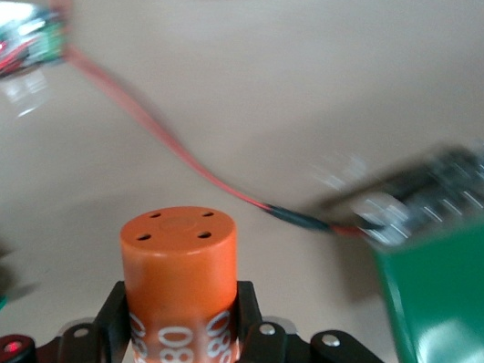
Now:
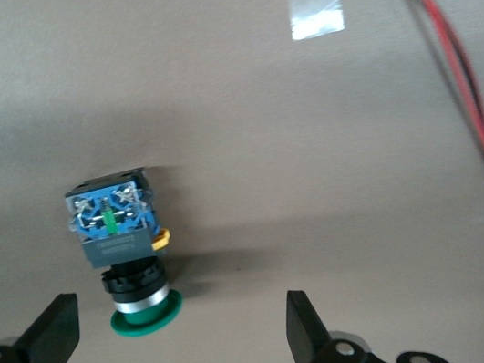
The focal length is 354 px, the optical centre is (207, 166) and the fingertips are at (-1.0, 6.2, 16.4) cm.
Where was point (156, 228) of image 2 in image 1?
out of view
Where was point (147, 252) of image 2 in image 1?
out of view
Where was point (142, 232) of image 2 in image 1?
out of view
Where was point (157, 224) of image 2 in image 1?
out of view
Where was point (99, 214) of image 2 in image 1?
out of view
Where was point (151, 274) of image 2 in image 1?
out of view
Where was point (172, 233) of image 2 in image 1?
out of view
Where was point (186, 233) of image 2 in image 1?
[0, 254]
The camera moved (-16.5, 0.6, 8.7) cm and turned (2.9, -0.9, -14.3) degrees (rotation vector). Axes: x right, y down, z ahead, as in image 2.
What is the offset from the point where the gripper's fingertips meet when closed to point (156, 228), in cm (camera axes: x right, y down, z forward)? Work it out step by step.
Same point in image 1: out of view, so can't triangulate
Estimated depth ~ 18.0 cm
Right of the camera = (x - centre x) * depth / focal length = (156 - 207) * 18.0 / 354 = -2.6 cm
Down from the camera = (y - centre y) * depth / focal length = (228 - 166) * 18.0 / 354 = 3.2 cm
From the fingertips = (right, down, depth) - fingertips = (-2.6, 3.2, 18.0) - (-1.0, 6.2, 16.4) = (-1.6, -3.0, 1.6) cm
Between the fingers? no
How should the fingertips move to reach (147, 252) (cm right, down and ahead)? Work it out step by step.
Same point in image 1: out of view, so can't triangulate
Estimated depth ~ 17.0 cm
Right of the camera = (x - centre x) * depth / focal length = (147 - 207) * 17.0 / 354 = -2.9 cm
Down from the camera = (y - centre y) * depth / focal length = (252 - 166) * 17.0 / 354 = 4.1 cm
From the fingertips = (right, down, depth) - fingertips = (-2.9, 4.1, 17.0) - (-1.0, 6.2, 16.4) = (-1.9, -2.1, 0.6) cm
Between the fingers? no
